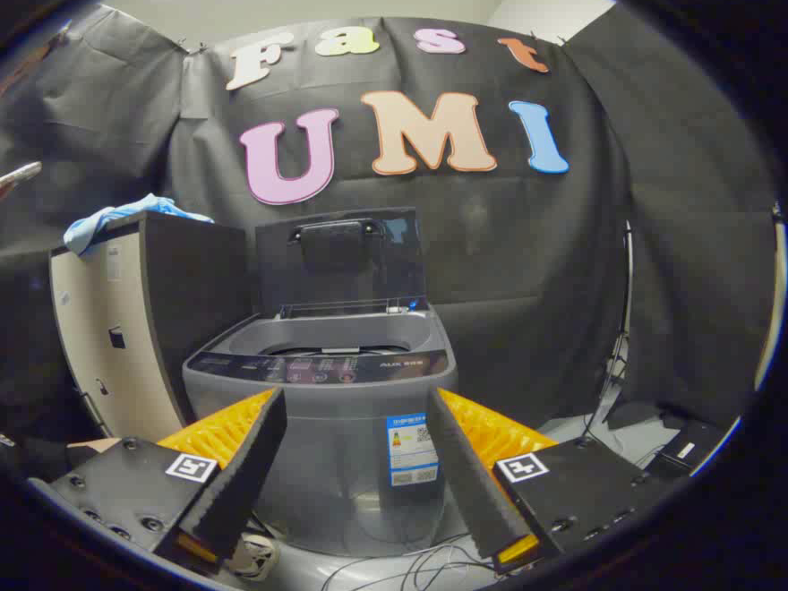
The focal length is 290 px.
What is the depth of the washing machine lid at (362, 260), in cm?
61.9
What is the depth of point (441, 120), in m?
0.656
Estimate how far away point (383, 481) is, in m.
0.276
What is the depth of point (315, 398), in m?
0.264
